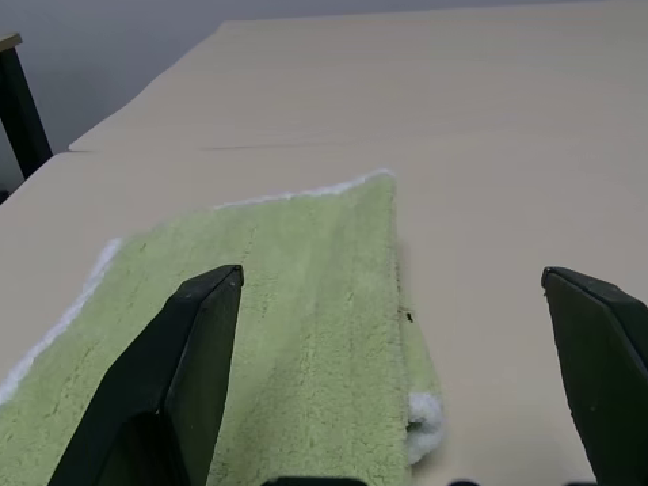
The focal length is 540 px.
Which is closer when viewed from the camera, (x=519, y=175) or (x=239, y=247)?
(x=239, y=247)

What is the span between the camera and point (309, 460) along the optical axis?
0.144 metres

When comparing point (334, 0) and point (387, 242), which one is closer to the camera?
point (387, 242)

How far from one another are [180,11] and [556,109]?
89.8 centimetres

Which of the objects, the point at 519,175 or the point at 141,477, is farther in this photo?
the point at 519,175

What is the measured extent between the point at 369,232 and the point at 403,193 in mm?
145

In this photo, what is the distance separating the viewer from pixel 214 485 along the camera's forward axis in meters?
0.146

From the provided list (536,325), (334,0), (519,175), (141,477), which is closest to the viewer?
(141,477)

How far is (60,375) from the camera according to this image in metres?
0.178

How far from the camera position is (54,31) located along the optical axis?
1194mm

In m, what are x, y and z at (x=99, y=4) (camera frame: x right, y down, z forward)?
(-0.478, -0.508, 1.144)

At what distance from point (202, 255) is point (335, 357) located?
8.4 cm

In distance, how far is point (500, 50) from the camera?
64.8cm

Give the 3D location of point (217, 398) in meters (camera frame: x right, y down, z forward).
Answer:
(-0.020, 0.030, 0.103)

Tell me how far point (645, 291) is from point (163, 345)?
240 millimetres

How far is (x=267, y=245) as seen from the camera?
0.723 ft

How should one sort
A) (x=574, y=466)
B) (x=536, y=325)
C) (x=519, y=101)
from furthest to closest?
1. (x=519, y=101)
2. (x=536, y=325)
3. (x=574, y=466)

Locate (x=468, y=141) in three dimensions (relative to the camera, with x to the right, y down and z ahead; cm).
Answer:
(11.5, -8.0, 42.1)

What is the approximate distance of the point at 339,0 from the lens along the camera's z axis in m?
1.017

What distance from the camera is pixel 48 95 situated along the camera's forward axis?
4.217ft

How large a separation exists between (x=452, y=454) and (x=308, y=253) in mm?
89

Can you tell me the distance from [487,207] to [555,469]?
7.25 inches

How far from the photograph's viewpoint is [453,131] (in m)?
0.443
